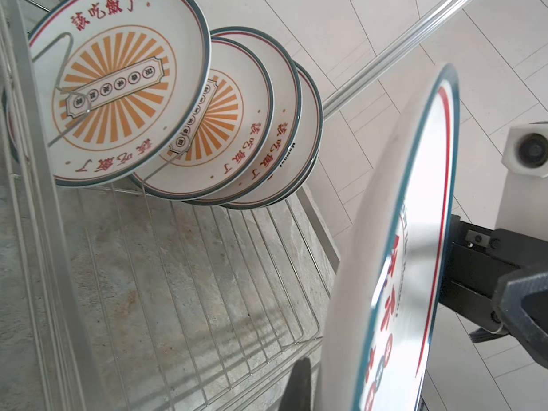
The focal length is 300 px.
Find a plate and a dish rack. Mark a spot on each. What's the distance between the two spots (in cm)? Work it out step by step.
Plate: pixel (212, 152), depth ≈ 31.9 cm
Dish rack: pixel (180, 296), depth ≈ 30.8 cm
Offset in the image plane ≈ 14.4 cm
Depth offset = 31.9 - 30.8 = 1.1 cm
Straight-line distance = √(offset in the image plane² + depth offset²) = √(14.4² + 1.1²) = 14.4 cm
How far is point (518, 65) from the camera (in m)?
0.69
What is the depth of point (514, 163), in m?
0.21
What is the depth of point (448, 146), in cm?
17.9
